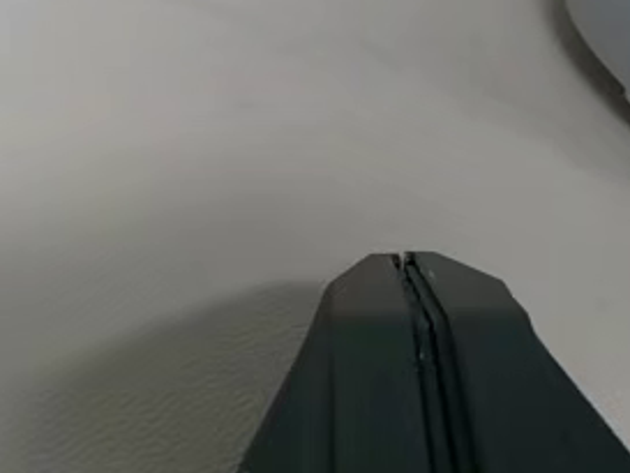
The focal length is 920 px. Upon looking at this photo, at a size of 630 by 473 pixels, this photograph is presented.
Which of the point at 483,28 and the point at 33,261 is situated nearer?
the point at 33,261

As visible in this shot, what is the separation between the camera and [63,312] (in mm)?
100

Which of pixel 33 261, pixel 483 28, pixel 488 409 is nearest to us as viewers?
pixel 488 409

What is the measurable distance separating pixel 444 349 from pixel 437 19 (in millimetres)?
84

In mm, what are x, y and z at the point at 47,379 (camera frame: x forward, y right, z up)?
(94, -27, -15)

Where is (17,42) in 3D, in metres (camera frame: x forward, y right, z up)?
(0.127, -0.042, 0.027)

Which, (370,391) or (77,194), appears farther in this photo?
(77,194)

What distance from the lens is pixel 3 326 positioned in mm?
98

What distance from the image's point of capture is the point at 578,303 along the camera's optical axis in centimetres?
11.1

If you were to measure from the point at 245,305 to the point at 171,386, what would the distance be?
0.013 meters

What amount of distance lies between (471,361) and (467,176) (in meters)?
0.056

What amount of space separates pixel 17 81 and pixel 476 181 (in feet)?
0.207

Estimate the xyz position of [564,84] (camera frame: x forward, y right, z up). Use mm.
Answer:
(139, 38, 24)

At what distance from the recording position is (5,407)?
9.1 cm

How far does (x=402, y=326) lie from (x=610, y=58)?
7.8cm

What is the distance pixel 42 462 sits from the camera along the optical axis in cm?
8.8

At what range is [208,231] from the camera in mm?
110

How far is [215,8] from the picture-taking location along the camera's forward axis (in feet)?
0.450

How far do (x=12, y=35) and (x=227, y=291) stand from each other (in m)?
0.053

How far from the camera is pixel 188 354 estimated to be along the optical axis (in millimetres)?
98

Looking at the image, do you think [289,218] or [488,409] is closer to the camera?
[488,409]

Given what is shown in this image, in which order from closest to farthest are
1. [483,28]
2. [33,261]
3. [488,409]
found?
[488,409] < [33,261] < [483,28]

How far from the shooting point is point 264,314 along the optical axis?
0.335 ft
